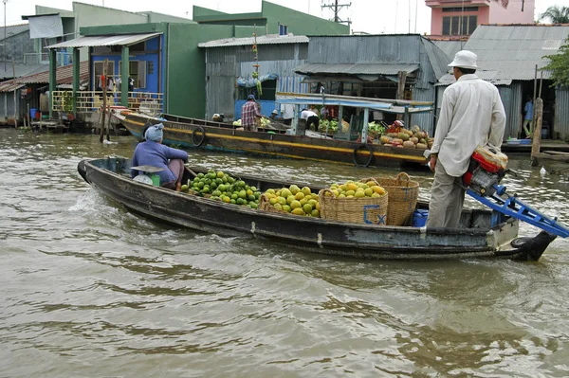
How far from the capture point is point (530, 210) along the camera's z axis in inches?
256

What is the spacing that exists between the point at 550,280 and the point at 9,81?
31900mm

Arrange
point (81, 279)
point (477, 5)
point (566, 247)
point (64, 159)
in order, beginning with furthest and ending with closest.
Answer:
point (477, 5) > point (64, 159) > point (566, 247) > point (81, 279)

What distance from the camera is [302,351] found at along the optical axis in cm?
490

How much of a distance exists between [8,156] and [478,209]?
1411 centimetres

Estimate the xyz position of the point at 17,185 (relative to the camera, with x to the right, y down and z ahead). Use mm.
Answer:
(-5184, -74, 12492)

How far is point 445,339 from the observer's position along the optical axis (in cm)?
511

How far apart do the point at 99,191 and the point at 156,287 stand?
4469mm

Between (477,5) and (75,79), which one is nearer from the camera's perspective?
(75,79)

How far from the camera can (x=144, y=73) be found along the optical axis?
28.8 m

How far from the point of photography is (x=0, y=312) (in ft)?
18.3

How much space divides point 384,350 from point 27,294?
11.1ft

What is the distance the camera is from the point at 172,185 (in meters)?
9.35

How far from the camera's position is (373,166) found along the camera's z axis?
1661cm

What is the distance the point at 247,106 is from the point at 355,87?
5415mm

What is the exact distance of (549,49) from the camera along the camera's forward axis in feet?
73.0

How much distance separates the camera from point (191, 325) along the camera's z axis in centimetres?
533

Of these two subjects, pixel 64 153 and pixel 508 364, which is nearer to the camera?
pixel 508 364

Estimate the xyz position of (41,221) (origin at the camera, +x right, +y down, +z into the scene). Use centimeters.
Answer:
(-348, 46, 920)

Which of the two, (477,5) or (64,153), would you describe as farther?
(477,5)

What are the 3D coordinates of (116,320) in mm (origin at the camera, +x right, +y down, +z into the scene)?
(-1415, 1108, 5406)

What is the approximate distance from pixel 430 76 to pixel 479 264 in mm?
15824

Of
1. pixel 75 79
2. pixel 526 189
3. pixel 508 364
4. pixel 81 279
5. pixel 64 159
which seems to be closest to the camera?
pixel 508 364
